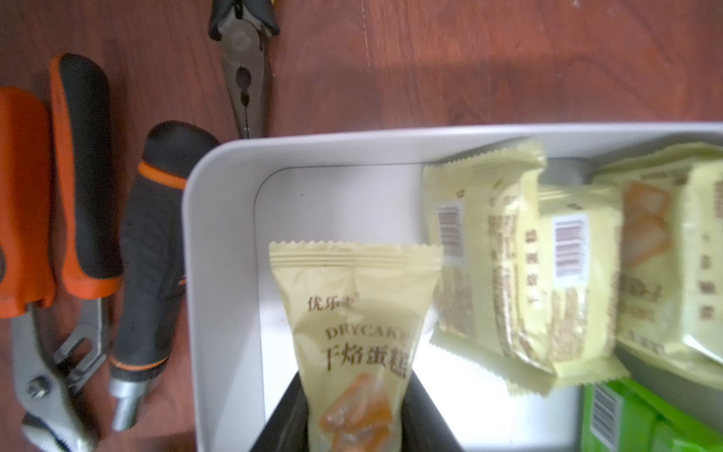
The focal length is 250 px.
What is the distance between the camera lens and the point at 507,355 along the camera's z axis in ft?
0.34

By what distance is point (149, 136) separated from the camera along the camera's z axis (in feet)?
0.36

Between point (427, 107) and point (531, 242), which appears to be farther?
point (427, 107)

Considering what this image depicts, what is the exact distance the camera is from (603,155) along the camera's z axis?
11.8 cm

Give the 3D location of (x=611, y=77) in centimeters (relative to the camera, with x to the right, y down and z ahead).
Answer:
(12.9, -7.3, 12.8)

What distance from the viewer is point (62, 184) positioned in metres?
0.12

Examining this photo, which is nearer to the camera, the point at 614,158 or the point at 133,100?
the point at 614,158

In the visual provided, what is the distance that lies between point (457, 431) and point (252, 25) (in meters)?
0.23

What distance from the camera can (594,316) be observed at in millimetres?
106

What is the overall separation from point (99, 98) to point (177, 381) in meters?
0.15

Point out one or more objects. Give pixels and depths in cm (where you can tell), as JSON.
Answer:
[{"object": "storage box", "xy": [220, 274], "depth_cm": 10.1}, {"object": "pale yellow packet", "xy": [353, 314]}]

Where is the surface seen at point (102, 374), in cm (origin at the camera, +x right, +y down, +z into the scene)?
(-15.2, 8.0, 15.1)

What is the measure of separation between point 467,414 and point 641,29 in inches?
8.14

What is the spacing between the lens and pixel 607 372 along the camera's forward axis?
0.12m

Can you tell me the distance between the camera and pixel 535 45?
5.06 inches

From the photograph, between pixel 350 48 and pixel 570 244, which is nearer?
pixel 570 244

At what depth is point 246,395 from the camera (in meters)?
0.12
